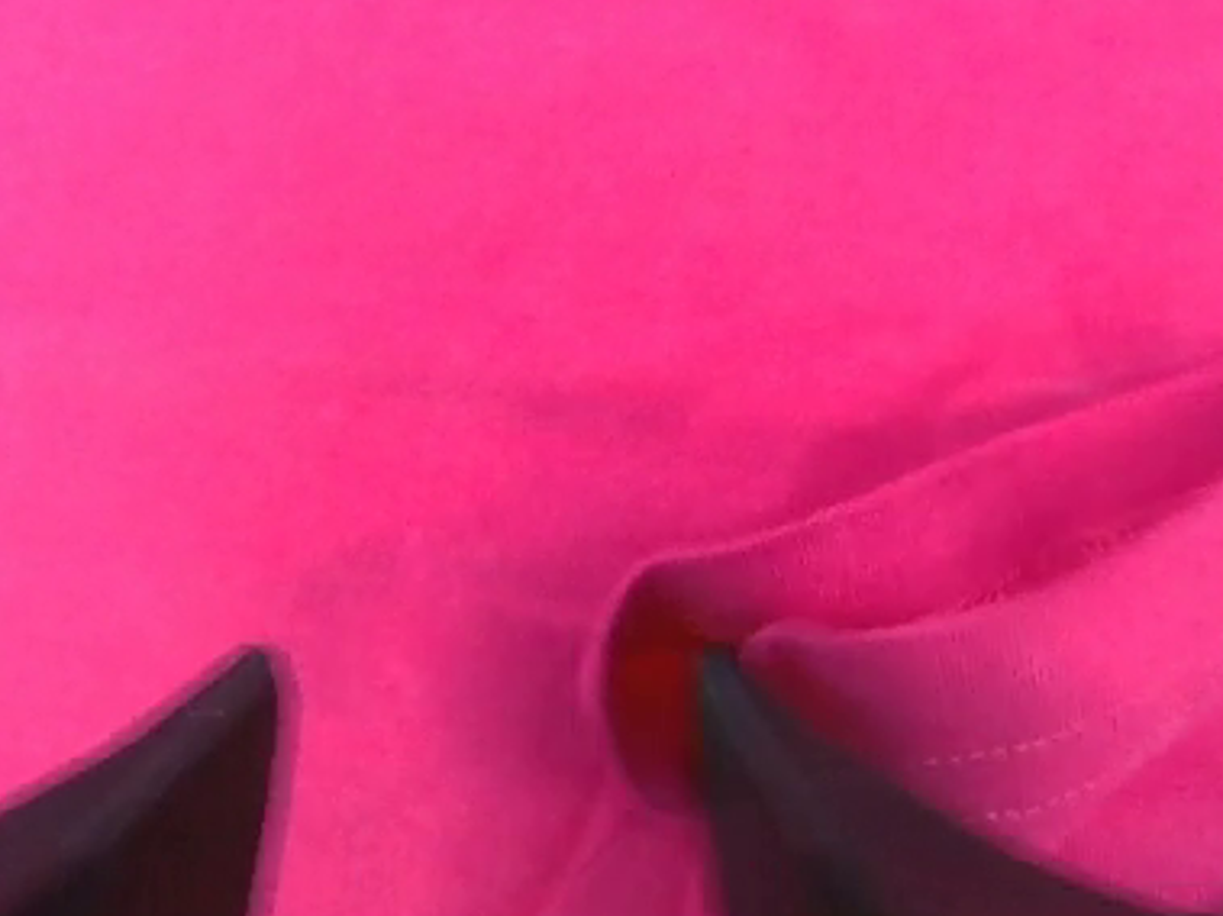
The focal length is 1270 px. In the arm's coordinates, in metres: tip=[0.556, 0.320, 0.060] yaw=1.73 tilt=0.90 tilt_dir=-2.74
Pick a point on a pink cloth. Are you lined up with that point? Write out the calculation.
Pink cloth: pixel (469, 217)
Where the gripper would land if lowered vertically: (560, 641)
Gap right in the image: about -0.013 m
Gap up in the image: about 0.061 m
Image right, in the arm's axes = (cos(yaw), sin(yaw)) = (cos(1.73), sin(1.73)) = (-0.159, 0.987)
Image up, in the arm's axes = (-sin(yaw), cos(yaw)) = (-0.987, -0.159)
Move = gap right * image right + gap up * image up = -0.013 * (-0.159, 0.987) + 0.061 * (-0.987, -0.159) = (-0.058, -0.023) m
Goal = tip + move = (0.556, 0.320) + (-0.058, -0.023) = (0.498, 0.297) m
Distance to move = sqrt((-0.058)^2 + (-0.023)^2) = 0.062 m
Lined up (within 0.02 m)? 0.062 >= 0.02, so no
